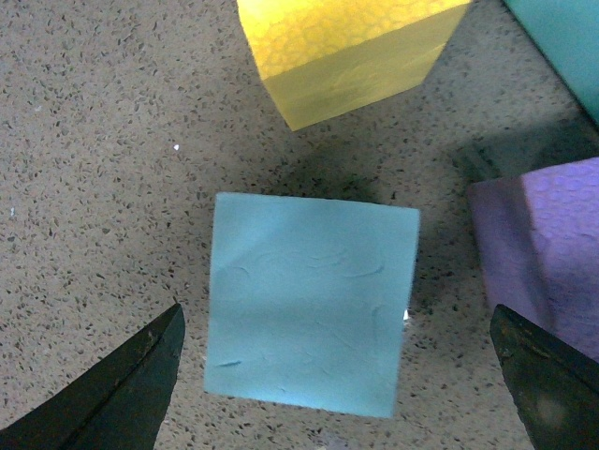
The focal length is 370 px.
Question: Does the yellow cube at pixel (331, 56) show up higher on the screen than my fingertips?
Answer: Yes.

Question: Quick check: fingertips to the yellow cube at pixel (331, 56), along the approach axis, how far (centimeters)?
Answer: 3 cm.

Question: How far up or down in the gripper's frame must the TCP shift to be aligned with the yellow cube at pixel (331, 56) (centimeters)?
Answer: 6 cm up.

